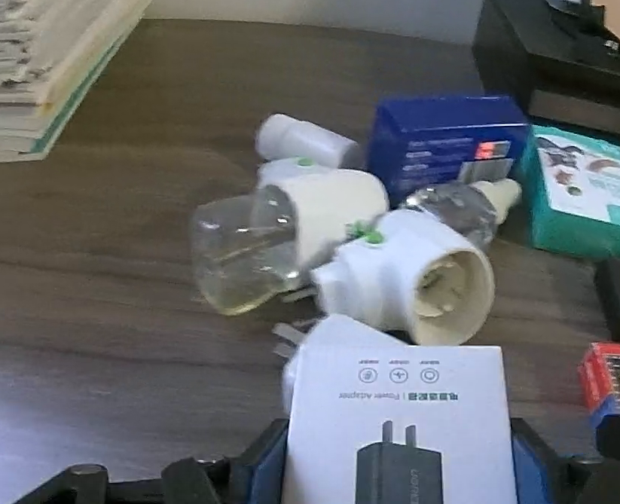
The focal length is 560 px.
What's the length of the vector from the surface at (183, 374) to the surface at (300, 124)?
16.3 centimeters
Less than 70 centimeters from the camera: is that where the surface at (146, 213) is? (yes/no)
yes
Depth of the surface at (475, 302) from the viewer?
23.5 centimeters
